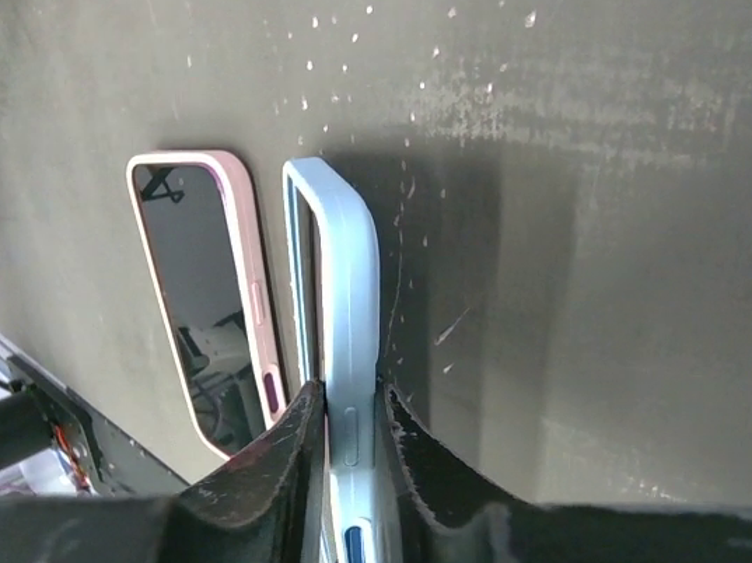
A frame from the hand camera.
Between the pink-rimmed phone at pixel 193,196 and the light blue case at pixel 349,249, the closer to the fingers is the light blue case.
